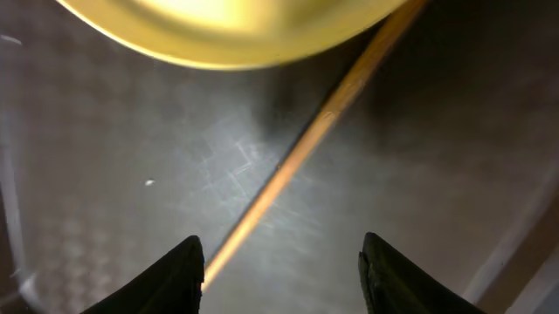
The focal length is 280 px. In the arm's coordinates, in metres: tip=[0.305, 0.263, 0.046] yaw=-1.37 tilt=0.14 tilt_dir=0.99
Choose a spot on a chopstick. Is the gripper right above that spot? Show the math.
Chopstick: pixel (296, 161)
Spot straight below the gripper: (287, 190)
Error right in the picture ≈ 0.004 m
Error up in the picture ≈ 0.015 m
Picture right, in the arm's axes = (cos(yaw), sin(yaw)) = (cos(-1.37), sin(-1.37)) = (0.199, -0.980)
Picture up, in the arm's axes = (-sin(yaw), cos(yaw)) = (0.980, 0.199)
Move = error right * picture right + error up * picture up = 0.004 * (0.199, -0.980) + 0.015 * (0.980, 0.199) = (0.015, -0.001) m
Goal = tip + move = (0.305, 0.263) + (0.015, -0.001) = (0.320, 0.262) m
Length of the move = sqrt(0.015^2 + (-0.001)^2) = 0.015 m
Lined up (within 0.02 m)? 0.015 < 0.02, so yes
